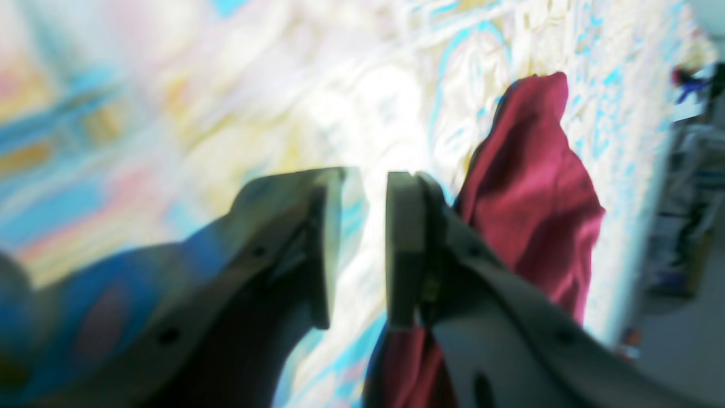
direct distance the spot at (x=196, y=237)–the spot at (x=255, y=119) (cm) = 3.4
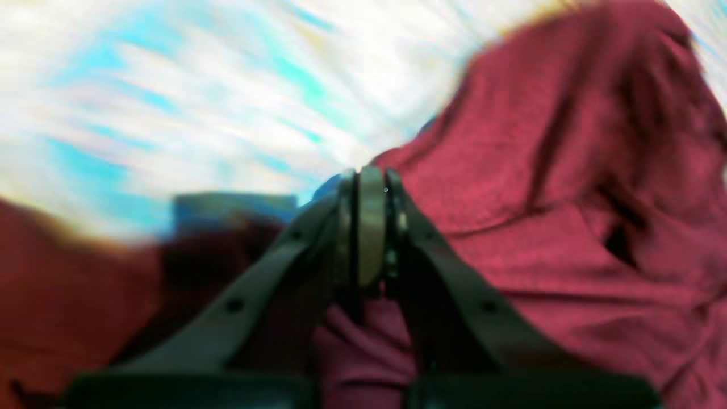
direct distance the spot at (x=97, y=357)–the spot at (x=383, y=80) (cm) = 14.5
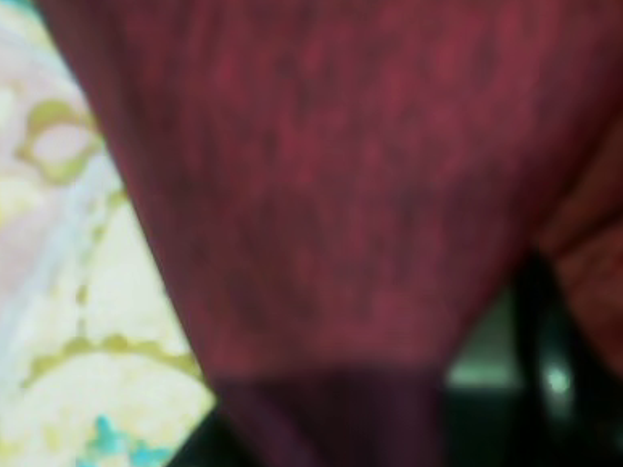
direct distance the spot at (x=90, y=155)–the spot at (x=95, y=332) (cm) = 2.2
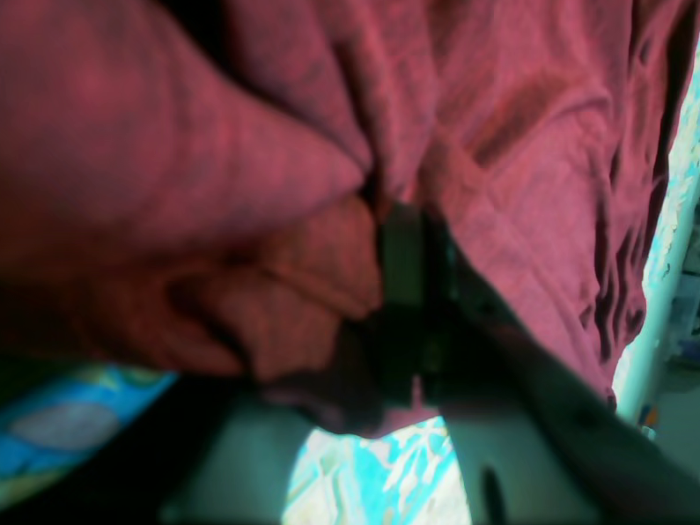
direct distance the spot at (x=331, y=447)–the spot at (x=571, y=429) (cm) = 9.2
